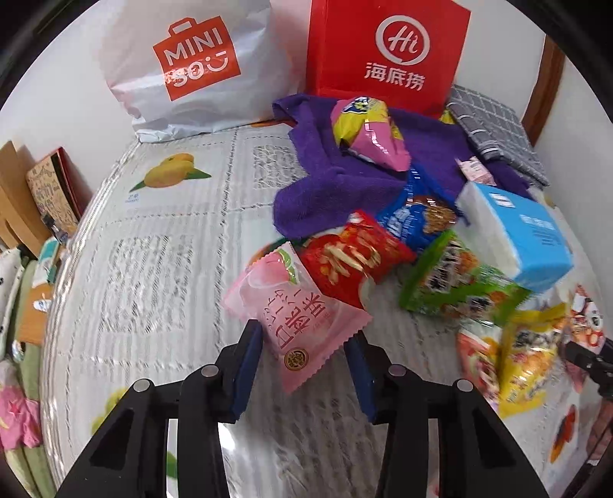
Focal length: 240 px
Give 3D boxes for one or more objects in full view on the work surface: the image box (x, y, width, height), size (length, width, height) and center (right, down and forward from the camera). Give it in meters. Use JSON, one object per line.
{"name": "green snack packet", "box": [400, 230, 131, 96], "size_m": [0.072, 0.053, 0.056], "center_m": [0.095, 0.022, 0.124]}

